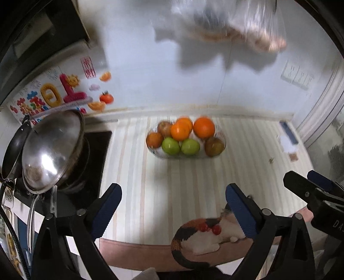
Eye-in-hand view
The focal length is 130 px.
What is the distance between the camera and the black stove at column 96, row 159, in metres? 0.426 m
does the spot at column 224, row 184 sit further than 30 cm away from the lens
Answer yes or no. Yes
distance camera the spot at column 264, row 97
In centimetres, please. 46.2 cm
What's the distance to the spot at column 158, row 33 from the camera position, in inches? 10.5 in
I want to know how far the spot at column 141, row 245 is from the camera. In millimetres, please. 286 mm
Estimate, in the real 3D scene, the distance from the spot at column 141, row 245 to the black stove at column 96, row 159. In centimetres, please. 33.0 cm
